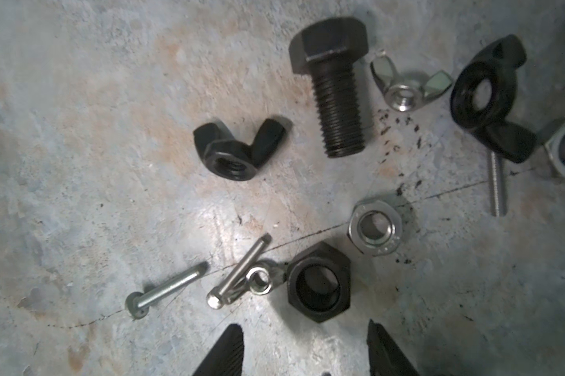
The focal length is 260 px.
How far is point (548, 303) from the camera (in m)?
0.094
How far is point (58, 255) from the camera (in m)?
0.136
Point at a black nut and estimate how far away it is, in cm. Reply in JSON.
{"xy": [319, 288], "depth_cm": 10.8}
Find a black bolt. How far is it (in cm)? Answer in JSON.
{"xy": [329, 44], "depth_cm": 8.5}
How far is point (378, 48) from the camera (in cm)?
10.0
